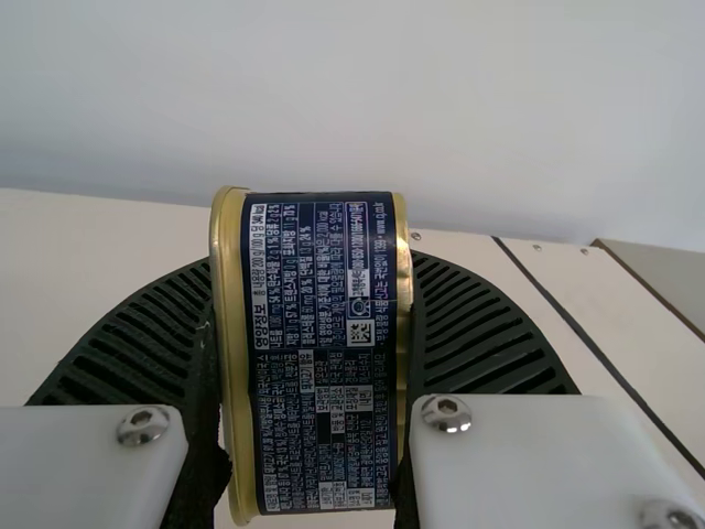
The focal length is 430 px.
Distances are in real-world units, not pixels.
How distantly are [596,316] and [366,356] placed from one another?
60.2 cm

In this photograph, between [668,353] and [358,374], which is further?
[668,353]

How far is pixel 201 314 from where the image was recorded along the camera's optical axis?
10.2 centimetres

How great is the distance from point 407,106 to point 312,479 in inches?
18.13

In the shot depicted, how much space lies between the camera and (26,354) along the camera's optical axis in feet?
0.89

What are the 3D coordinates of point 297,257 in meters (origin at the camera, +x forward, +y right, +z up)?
(0.102, -0.013, 0.000)

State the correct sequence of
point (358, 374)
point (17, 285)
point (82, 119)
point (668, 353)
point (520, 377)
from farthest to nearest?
point (668, 353)
point (82, 119)
point (17, 285)
point (358, 374)
point (520, 377)

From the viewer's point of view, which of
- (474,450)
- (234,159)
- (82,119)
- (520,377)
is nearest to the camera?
(474,450)

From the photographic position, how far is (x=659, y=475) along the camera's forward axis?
2.33 inches

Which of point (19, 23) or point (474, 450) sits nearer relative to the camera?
point (474, 450)

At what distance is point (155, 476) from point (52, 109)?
0.42 meters

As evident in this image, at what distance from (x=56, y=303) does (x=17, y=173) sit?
169 millimetres

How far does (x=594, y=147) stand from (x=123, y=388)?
0.71m

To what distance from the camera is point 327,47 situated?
0.42m

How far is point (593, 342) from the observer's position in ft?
1.79

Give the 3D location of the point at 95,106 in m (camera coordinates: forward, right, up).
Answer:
(0.378, -0.229, 0.134)

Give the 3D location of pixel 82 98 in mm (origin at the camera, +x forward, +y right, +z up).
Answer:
(370, -236, 138)

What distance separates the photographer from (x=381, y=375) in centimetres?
10.6

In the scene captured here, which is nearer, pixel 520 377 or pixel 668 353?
pixel 520 377

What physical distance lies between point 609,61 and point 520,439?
0.62m

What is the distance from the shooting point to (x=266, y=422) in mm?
106

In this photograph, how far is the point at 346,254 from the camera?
4.06 inches

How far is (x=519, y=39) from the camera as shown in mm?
481
